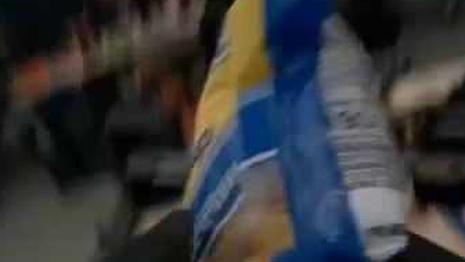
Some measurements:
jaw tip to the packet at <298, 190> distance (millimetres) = 27
